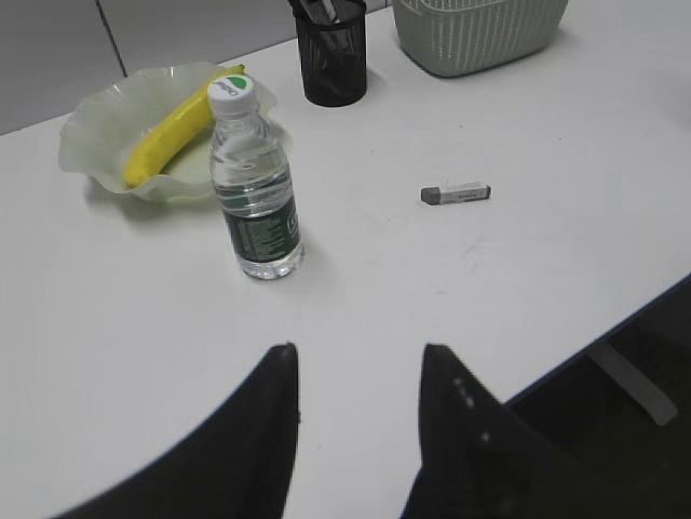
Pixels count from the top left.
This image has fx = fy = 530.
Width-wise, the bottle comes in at 0.055 meters.
